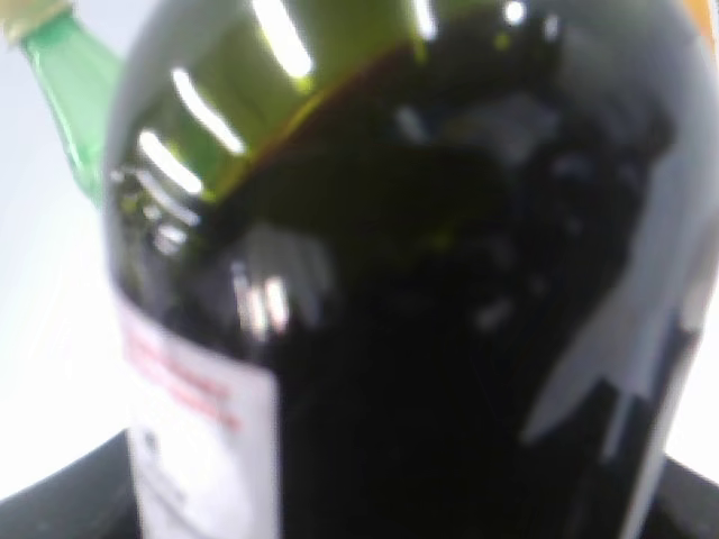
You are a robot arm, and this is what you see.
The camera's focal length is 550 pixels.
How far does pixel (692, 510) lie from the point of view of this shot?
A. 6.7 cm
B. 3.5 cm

A. 6.7 cm

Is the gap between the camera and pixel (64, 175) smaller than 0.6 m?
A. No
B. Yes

B. Yes

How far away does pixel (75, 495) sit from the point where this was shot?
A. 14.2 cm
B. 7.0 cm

B. 7.0 cm

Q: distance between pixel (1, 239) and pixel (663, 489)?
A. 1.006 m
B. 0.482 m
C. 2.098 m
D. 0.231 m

B. 0.482 m

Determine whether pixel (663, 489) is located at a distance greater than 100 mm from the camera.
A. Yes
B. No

B. No

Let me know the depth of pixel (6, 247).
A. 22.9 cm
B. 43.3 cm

B. 43.3 cm

